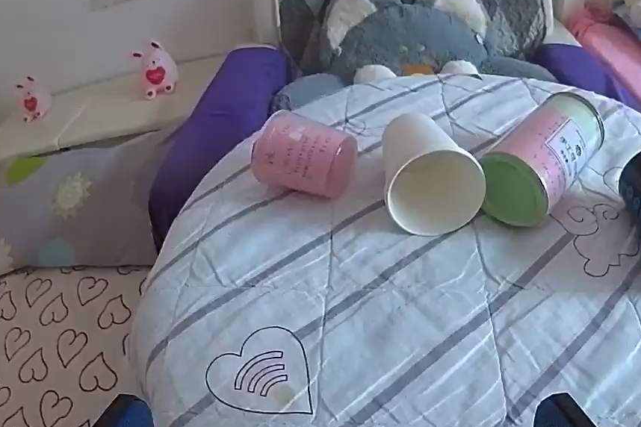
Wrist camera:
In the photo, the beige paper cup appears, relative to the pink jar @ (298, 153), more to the right.
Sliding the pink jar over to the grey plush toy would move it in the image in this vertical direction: up.
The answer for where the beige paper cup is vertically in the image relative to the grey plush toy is down.
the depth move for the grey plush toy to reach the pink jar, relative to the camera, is closer
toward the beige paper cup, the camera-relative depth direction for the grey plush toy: closer
